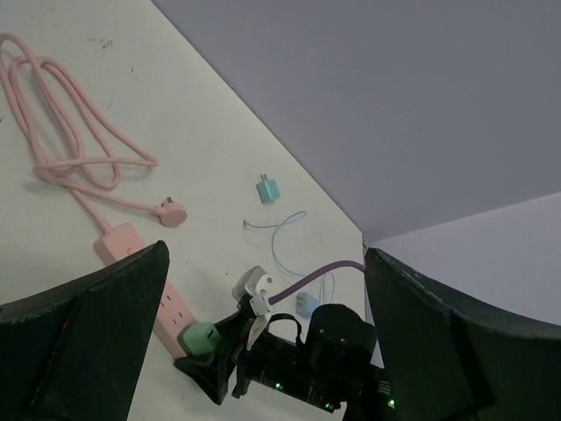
From the camera's viewpoint, the farther of the spot at pixel <310, 114> and the spot at pixel <141, 374> is the spot at pixel <310, 114>.
From the lens, the spot at pixel <122, 298> is about 107 millimetres away.
Between the spot at pixel <268, 159> and the spot at pixel <467, 392>, the one lying at greater depth is the spot at pixel <268, 159>.
Measured from the camera, the closer of the spot at pixel <64, 103> and the spot at pixel <382, 229> is the spot at pixel <64, 103>.
